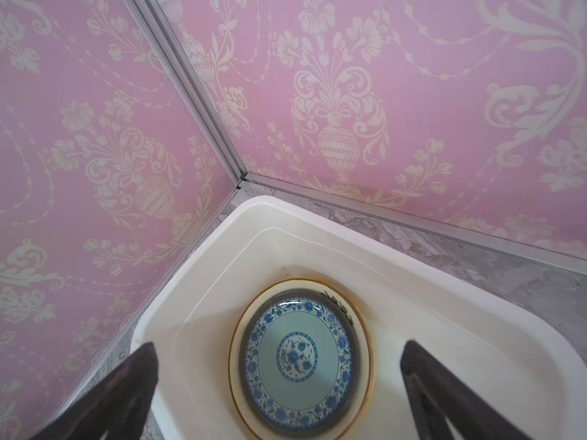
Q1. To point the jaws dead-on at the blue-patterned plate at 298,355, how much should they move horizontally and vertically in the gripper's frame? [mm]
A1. right 30 mm, down 207 mm

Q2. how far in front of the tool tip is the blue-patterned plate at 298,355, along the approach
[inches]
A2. 5.8 in

